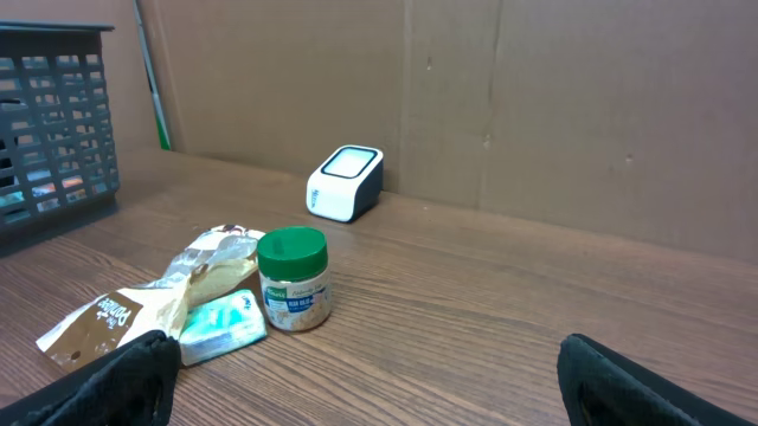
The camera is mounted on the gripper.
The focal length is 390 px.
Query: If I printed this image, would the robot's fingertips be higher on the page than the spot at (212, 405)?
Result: Yes.
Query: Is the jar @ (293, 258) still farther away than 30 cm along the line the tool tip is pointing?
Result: no
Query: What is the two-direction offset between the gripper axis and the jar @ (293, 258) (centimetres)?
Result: It's 7.5 cm left and 10.9 cm down in the gripper's frame.
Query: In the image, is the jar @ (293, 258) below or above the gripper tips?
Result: The jar @ (293, 258) appears above the gripper tips in the image.
